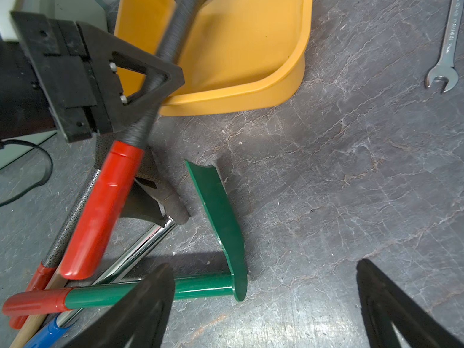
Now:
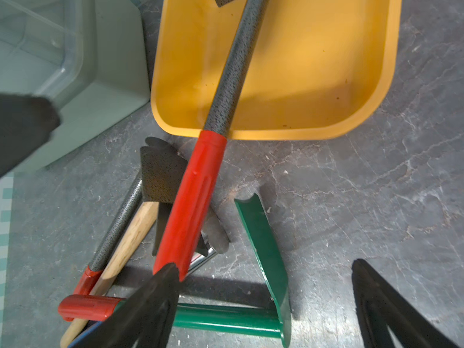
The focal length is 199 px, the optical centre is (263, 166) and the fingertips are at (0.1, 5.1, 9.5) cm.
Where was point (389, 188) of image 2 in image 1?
[327, 145]
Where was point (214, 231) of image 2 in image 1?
[174, 208]
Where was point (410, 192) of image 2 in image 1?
[344, 146]
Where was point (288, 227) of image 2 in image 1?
[244, 193]
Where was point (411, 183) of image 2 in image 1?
[345, 138]
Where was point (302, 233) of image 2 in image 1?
[256, 196]
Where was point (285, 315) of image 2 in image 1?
[241, 274]
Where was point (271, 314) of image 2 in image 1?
[226, 273]
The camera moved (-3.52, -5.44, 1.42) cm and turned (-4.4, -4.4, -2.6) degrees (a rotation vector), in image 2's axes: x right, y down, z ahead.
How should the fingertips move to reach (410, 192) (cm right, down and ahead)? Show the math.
Match in image 1: (344, 146)
Lens distortion: small
Without the rotation = (344, 146) rotated by (4.4, 4.4, 2.6) degrees = (365, 134)
Disparity in y = 134 − 192 = -58 px
Pixels from centre = 134 − 166 = -32 px
Depth = (focal length × move down − pixels from centre × move ahead) ÷ disparity = (199 × (-5.44) − (-32) × 1.42) ÷ (-58) = (-1082.56 − (-45.44)) ÷ (-58) = -1037.12 ÷ (-58) = 17.9 cm
Right of the camera = (x − centre x) × depth ÷ focal length = (410 − 263) × 17.9 ÷ 199 = 13.2 cm
Down from the camera = (y − centre y) × depth ÷ focal length = (192 − 166) × 17.9 ÷ 199 = 2.3 cm
Offset = (right, down, depth) − fingertips = (13.2, 2.3, 17.9) − (0.1, 5.1, 9.5) = (13.1, -2.8, 8.4) cm
Between the fingers? no
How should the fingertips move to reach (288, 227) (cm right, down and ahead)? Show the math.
Match in image 1: (244, 193)
Lens distortion: small
Without the rotation = (244, 193) rotated by (4.4, 4.4, 2.6) degrees = (259, 177)
Disparity in y = 177 − 227 = -50 px
Pixels from centre = 177 − 166 = 11 px
Depth = (focal length × move down − pixels from centre × move ahead) ÷ disparity = (199 × (-5.44) − 11 × 1.42) ÷ (-50) = (-1082.56 − 15.62) ÷ (-50) = -1098.18 ÷ (-50) = 22.0 cm
Right of the camera ≈ 2.8 cm
Down from the camera ≈ 6.3 cm
Offset = (right, down, depth) − fingertips = (2.8, 6.3, 22.0) − (0.1, 5.1, 9.5) = (2.7, 1.2, 12.5) cm
Between the fingers? no
